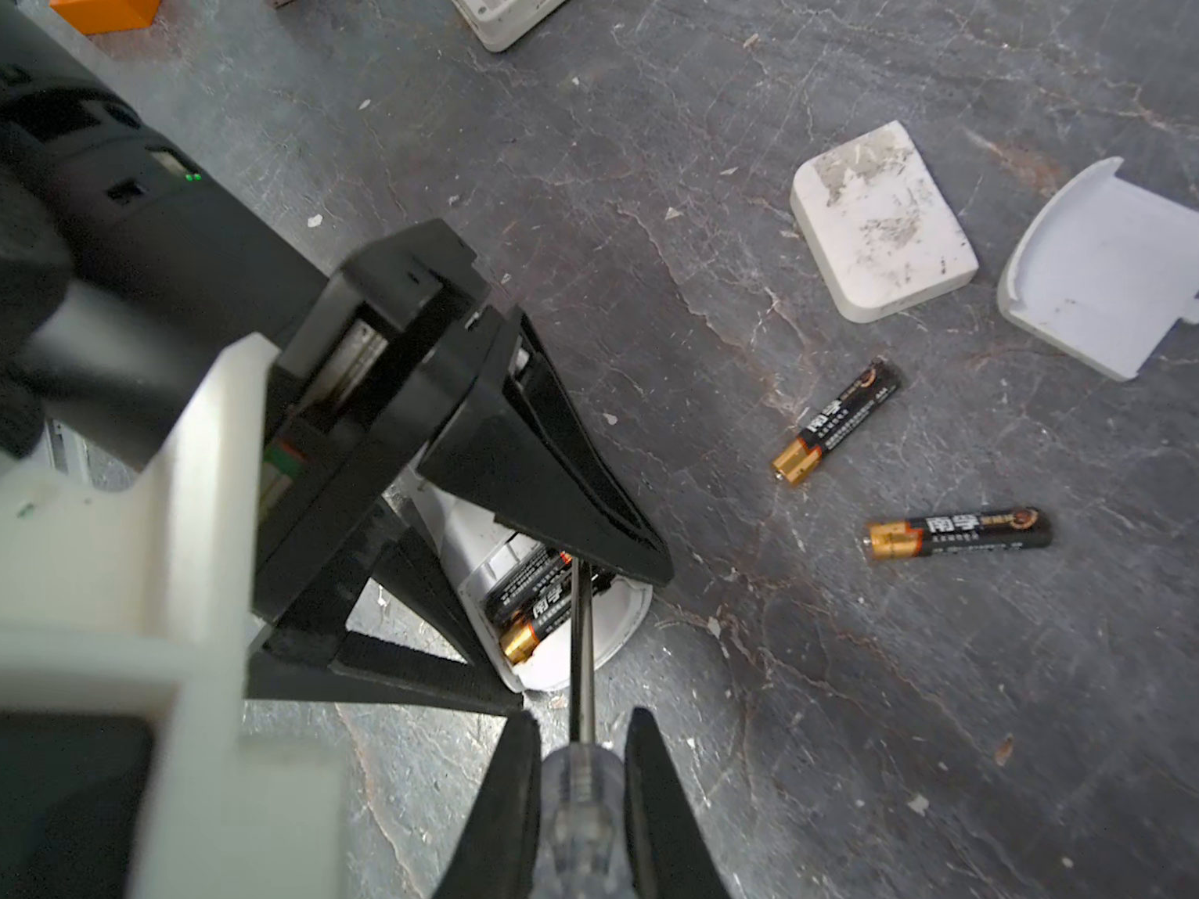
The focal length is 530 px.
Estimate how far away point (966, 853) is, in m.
0.13
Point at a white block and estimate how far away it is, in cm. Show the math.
Position in the image: (886, 239)
Edge pixels: (842, 144), (917, 304)
Size in the image = √((917 - 842)² + (304 - 144)²) = 177 px
True size ≈ 5.6 cm
Distance = focal length · true size / size in the image = 530 · 5.6 / 177 = 16.8 cm
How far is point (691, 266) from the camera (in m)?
0.19
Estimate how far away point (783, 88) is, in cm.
19.4
